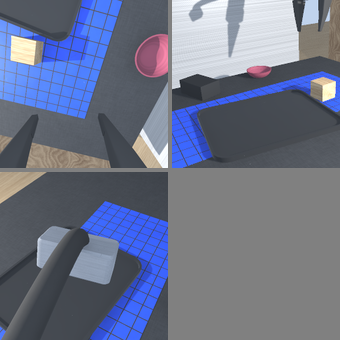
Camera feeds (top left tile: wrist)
Prompt: Estimate the camera's range to the bowl at (156, 55). Answer in m. Just the number.
Response: 0.269

Prompt: Q: distance between the bowl at (156, 55) and the spot at pixel (139, 17)? Answer in m. Just the number.
Response: 0.090

Prompt: Hey, which is nearer the camera, the cube at (26, 50) or the spot at pixel (66, 157)?
Response: cube at (26, 50)

Prompt: Checking: how far is the spot at pixel (104, 55) from my camera right now? Answer in m. Just the number.
Response: 0.268

Prompt: Out of the spot at pixel (16, 35) and the spot at pixel (11, 106), which is closer in?
Response: spot at pixel (16, 35)

